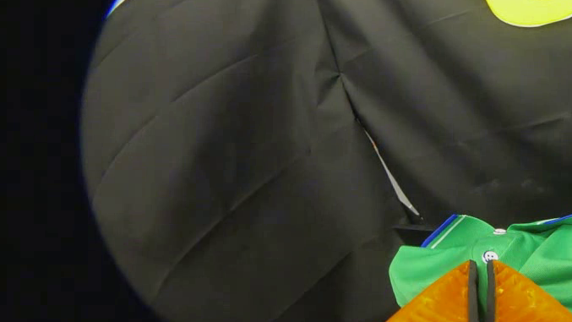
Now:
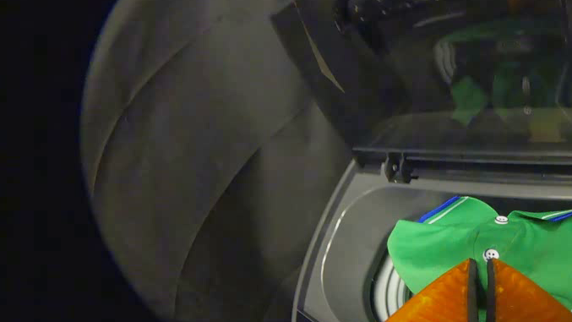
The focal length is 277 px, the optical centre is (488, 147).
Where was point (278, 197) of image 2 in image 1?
[363, 289]
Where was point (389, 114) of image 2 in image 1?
hidden
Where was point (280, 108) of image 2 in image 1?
[368, 227]
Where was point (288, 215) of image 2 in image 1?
[370, 302]
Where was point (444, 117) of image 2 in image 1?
hidden
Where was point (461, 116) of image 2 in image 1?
hidden
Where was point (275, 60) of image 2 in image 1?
[362, 191]
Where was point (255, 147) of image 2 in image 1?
[348, 254]
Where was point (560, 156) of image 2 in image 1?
hidden
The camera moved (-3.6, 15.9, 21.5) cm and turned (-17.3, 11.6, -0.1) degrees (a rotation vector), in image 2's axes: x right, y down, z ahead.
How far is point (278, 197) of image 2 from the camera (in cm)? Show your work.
Same point in image 1: (363, 289)
Lens distortion: too large to triangulate
Estimated depth ≈ 51.9 cm
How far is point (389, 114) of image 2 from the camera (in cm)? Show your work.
Same point in image 1: hidden, so can't triangulate
Estimated depth ≈ 27.5 cm
